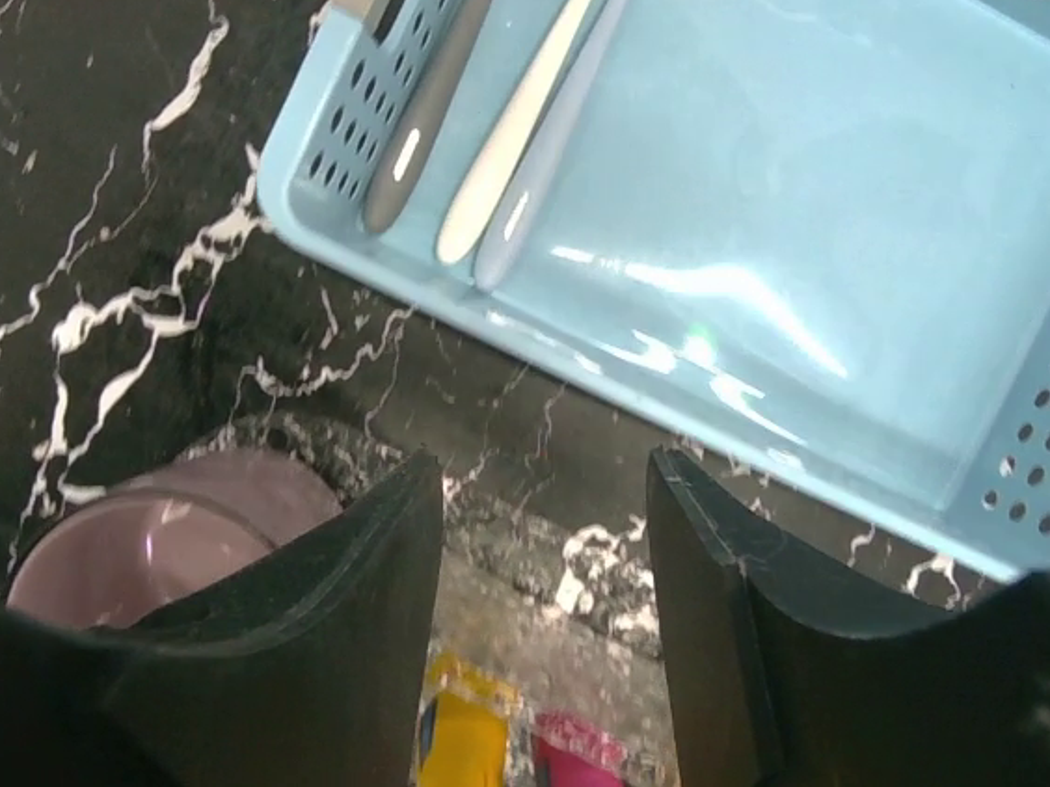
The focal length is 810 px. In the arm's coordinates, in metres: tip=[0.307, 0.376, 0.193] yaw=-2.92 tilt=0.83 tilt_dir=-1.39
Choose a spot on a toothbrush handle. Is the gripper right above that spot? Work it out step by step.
Toothbrush handle: pixel (492, 170)
Where the gripper would land: (514, 387)
Gap right in the image ≈ -0.008 m
Gap up in the image ≈ 0.083 m
Image right, in the arm's axes = (cos(yaw), sin(yaw)) = (cos(-2.92), sin(-2.92)) = (-0.976, -0.220)
Image up, in the arm's axes = (-sin(yaw), cos(yaw)) = (0.220, -0.976)
Move = gap right × image right + gap up × image up = -0.008 × (-0.976, -0.220) + 0.083 × (0.220, -0.976) = (0.026, -0.079) m
New position = tip + move = (0.307, 0.376) + (0.026, -0.079) = (0.333, 0.297) m
Length of the move = √(0.026² + (-0.079)²) = 0.083 m
Lined up (within 0.02 m)? 0.083 ≥ 0.02, so no
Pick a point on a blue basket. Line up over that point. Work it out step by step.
Blue basket: pixel (935, 108)
Where the gripper would land: (514, 387)
Gap right in the image ≈ 0.168 m
Gap up in the image ≈ 0.109 m
Image right, in the arm's axes = (cos(yaw), sin(yaw)) = (cos(-2.92), sin(-2.92)) = (-0.976, -0.220)
Image up, in the arm's axes = (-sin(yaw), cos(yaw)) = (0.220, -0.976)
Move = gap right × image right + gap up × image up = 0.168 × (-0.976, -0.220) + 0.109 × (0.220, -0.976) = (-0.140, -0.143) m
New position = tip + move = (0.307, 0.376) + (-0.140, -0.143) = (0.167, 0.233) m
Length of the move = √((-0.140)² + (-0.143)²) = 0.200 m
Lined up before the move (within 0.02 m)? 0.200 ≥ 0.02, so no
